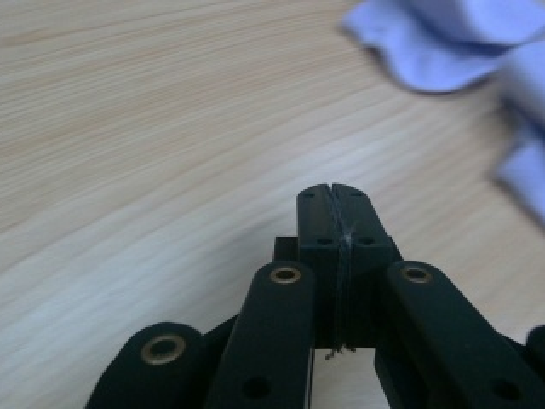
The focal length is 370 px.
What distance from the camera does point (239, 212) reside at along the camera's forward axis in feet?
0.450

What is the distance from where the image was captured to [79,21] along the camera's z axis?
0.182m

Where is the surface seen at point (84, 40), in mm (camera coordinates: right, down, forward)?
(-87, -76, 176)

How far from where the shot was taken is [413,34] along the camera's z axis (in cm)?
18.0

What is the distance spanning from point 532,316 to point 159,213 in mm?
137

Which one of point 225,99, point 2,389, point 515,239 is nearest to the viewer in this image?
point 2,389

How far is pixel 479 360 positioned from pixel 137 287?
0.339ft

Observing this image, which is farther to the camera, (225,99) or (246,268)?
(225,99)

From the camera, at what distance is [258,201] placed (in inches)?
5.50

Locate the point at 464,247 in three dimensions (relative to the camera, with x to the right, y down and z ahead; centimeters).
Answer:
(7.2, 1.6, 13.4)

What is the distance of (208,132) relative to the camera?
15.4 cm

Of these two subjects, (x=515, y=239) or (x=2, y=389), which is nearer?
(x=2, y=389)

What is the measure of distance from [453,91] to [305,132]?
3.11 inches

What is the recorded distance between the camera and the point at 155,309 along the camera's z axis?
120 mm

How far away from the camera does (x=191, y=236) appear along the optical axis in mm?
132

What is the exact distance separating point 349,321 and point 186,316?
6.1 centimetres

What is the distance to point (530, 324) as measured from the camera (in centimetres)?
12.1

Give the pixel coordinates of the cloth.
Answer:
(528, 94)
